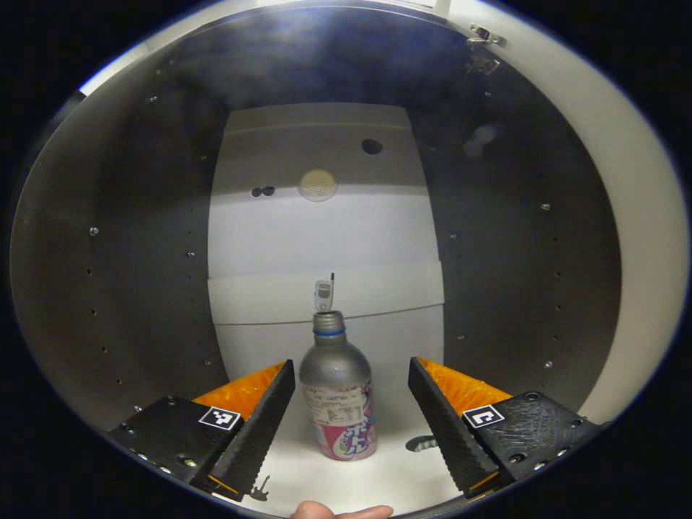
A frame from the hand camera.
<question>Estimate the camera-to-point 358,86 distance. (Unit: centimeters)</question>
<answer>30.1 cm.</answer>
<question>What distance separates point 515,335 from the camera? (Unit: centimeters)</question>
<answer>17.3 cm.</answer>
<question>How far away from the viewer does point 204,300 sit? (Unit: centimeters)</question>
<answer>26.7 cm.</answer>
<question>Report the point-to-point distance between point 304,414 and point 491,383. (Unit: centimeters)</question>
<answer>25.7 cm.</answer>
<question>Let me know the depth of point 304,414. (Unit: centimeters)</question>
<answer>25.9 cm.</answer>
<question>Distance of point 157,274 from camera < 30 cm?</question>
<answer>Yes.</answer>
